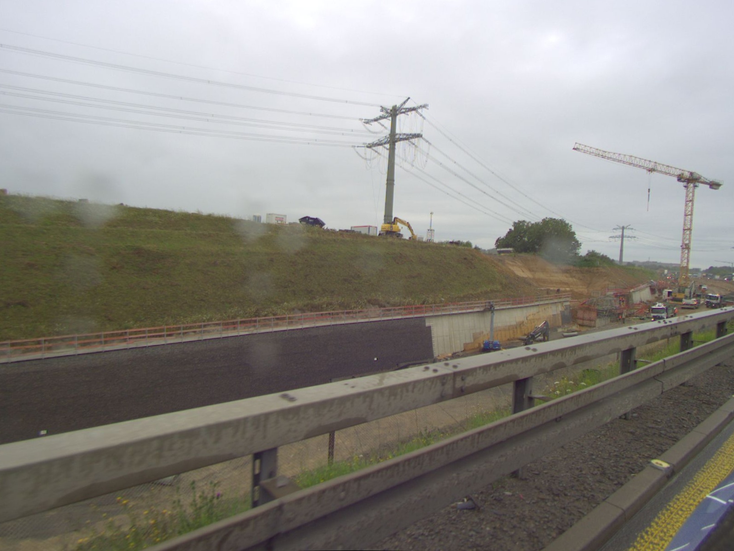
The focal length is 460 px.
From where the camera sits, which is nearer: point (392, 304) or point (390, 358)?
point (390, 358)

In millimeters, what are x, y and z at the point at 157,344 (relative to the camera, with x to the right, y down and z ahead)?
(-17190, 5421, 37002)

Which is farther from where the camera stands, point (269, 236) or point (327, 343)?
point (269, 236)

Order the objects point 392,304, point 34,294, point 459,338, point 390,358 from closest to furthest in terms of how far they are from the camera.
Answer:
point 34,294, point 390,358, point 392,304, point 459,338

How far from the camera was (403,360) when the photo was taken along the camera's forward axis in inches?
2159

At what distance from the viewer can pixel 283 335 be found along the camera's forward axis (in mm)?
44509

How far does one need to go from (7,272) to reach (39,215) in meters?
13.0

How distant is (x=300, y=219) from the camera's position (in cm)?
7486

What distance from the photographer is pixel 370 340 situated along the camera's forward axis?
51.8 metres

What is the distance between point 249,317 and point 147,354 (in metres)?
9.15

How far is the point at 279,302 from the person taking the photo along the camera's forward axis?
49.5 meters

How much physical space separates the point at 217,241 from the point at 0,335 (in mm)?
24804

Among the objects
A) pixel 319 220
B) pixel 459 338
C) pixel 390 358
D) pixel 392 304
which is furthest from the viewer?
pixel 319 220

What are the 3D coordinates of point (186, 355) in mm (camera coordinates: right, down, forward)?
(-15310, 6477, 38270)

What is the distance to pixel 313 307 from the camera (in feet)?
168

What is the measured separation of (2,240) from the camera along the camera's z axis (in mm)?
41078

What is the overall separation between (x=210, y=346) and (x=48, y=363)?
1185 cm

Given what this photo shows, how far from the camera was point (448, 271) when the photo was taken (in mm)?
76404

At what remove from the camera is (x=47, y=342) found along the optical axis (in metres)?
34.4

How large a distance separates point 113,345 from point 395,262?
4300cm

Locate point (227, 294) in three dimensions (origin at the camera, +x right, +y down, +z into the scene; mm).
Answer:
(-14566, 1859, 47308)

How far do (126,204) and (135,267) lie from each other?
1623 cm

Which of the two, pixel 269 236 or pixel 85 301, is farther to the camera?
pixel 269 236
